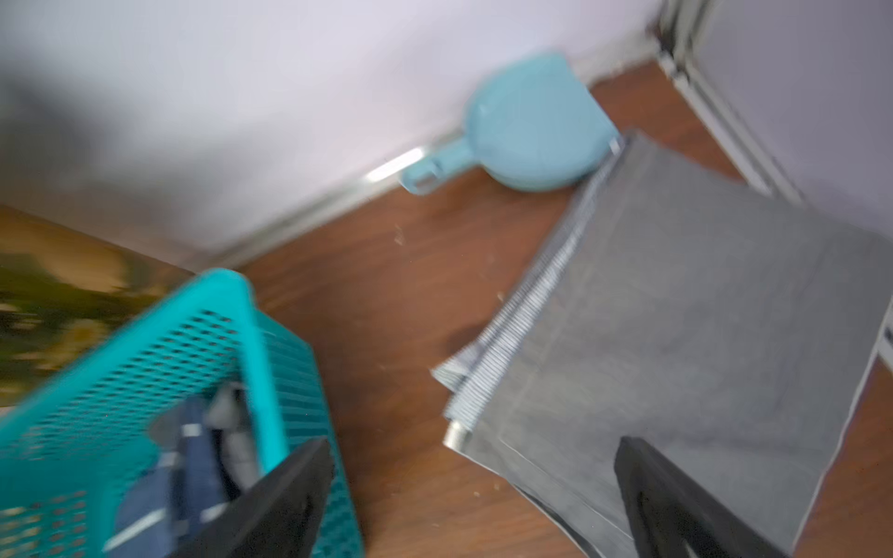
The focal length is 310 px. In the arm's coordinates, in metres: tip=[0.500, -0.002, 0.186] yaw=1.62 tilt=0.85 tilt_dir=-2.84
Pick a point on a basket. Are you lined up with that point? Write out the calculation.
Basket: at (209, 342)
Going straight down, the gripper lands at: (508, 425)
Offset right in the image ≈ -0.240 m
Offset up in the image ≈ 0.056 m
Image right, in the arm's axes = (cos(yaw), sin(yaw)) = (cos(1.62), sin(1.62)) = (-0.049, 0.999)
Image up, in the arm's axes = (-sin(yaw), cos(yaw)) = (-0.999, -0.049)
Move = offset right × image right + offset up × image up = -0.240 × (-0.049, 0.999) + 0.056 × (-0.999, -0.049) = (-0.044, -0.243) m
New position = tip + move = (0.500, -0.002) + (-0.044, -0.243) = (0.456, -0.245) m
Length of the move = √((-0.044)² + (-0.243)²) = 0.247 m
Lined up (within 0.02 m)? 0.247 ≥ 0.02, so no
